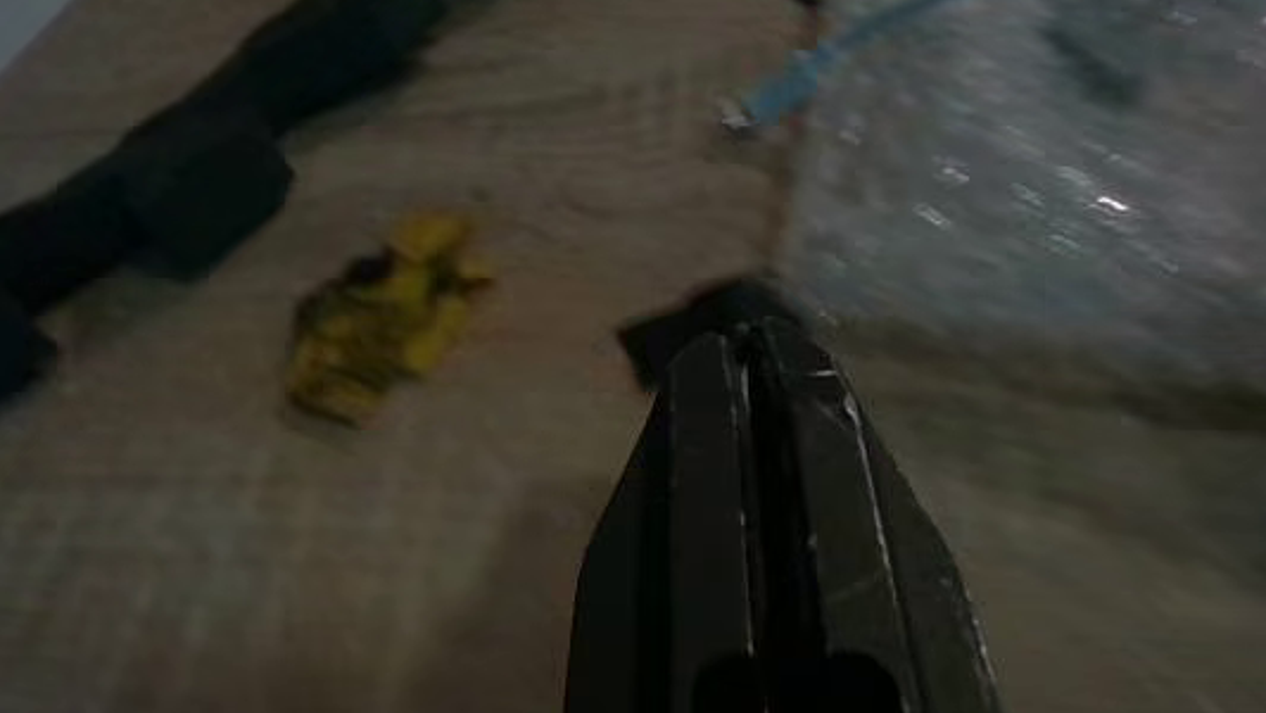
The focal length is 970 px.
How far is the crumpled yellow scrap at (383,322) from me, looking through this camera? Answer in inches. Just the number.
7.0

How long is the crumpled yellow scrap at (383,322)? Answer in inches. Just the number.
1.8

